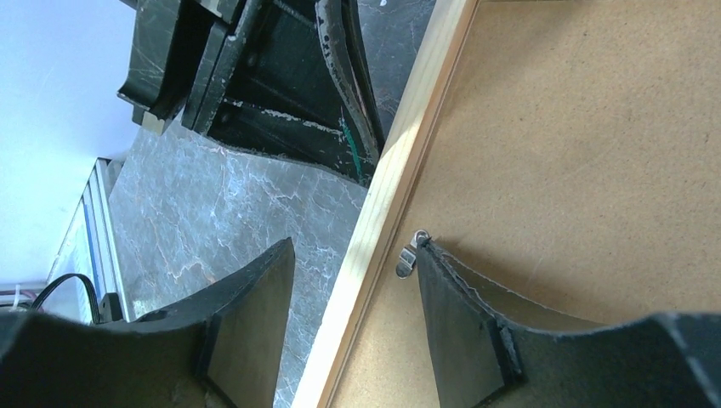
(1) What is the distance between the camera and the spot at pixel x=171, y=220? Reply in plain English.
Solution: It's about 339 mm away.
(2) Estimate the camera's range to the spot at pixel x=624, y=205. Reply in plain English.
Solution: 112 mm, roughly.
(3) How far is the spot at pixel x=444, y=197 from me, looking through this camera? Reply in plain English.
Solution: Close to 152 mm.
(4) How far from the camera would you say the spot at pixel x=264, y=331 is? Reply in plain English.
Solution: 102 mm or so.
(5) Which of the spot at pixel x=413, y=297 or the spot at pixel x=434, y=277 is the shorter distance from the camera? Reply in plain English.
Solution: The closer one is the spot at pixel x=434, y=277.
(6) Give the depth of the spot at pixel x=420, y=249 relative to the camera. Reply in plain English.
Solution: Depth: 145 mm.
